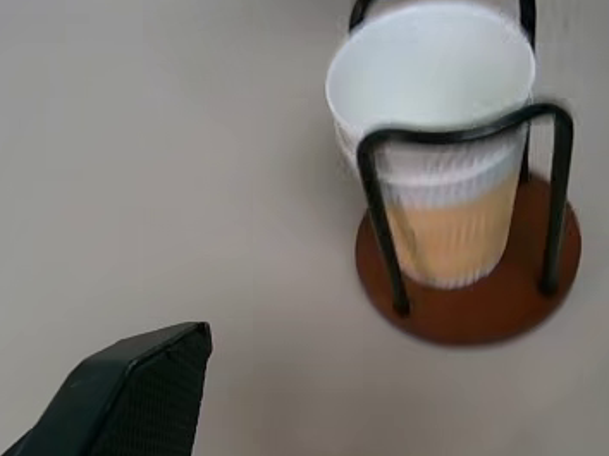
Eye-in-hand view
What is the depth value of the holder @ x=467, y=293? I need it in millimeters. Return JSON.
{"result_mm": 293}
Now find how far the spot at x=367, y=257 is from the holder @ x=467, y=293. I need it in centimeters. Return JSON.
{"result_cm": 5.1}
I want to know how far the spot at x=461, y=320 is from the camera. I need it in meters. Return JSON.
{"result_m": 0.286}
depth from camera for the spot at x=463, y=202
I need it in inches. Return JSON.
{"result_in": 9.4}
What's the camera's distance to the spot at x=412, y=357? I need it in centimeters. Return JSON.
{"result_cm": 29.3}
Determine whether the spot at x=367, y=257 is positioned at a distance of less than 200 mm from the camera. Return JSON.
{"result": false}
